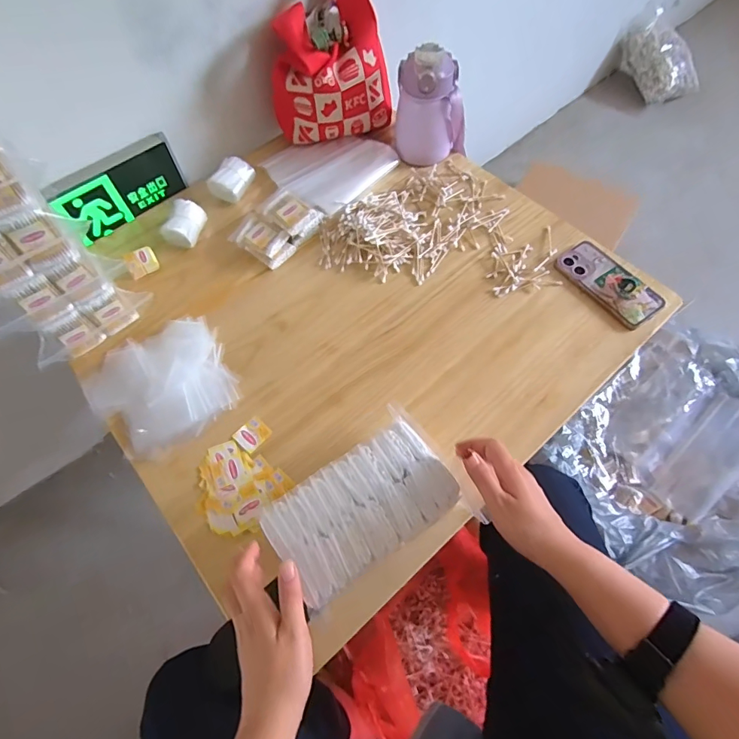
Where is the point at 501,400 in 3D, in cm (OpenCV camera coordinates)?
(18.6, 4.4, 62.0)

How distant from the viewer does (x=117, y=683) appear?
0.978 m

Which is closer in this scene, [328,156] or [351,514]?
[351,514]

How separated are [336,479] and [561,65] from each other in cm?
171.9

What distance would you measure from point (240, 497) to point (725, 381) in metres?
1.071

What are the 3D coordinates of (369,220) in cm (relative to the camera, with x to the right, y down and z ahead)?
(0.1, -24.5, 72.3)

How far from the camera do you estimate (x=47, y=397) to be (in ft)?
4.147

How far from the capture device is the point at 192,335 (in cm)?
66.8

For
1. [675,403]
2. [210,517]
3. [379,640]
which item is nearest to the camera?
[210,517]

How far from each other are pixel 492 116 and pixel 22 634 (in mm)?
2101

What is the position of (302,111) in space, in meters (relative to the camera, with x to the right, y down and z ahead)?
(-0.121, -0.470, 0.801)

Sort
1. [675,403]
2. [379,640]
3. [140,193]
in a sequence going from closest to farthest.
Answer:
[379,640] → [140,193] → [675,403]

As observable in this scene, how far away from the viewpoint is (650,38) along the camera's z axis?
5.380 ft

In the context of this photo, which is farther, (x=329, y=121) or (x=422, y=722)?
(x=329, y=121)

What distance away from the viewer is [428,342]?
664mm

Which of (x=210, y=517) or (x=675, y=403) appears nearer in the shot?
(x=210, y=517)

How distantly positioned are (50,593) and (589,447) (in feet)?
4.071

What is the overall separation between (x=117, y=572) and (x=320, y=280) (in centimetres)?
88.4

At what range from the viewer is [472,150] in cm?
179.0

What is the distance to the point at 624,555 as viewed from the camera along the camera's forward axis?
87.6cm

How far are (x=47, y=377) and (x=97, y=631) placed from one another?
0.696 meters

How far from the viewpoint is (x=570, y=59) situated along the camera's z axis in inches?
60.14

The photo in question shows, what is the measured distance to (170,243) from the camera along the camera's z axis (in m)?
0.759
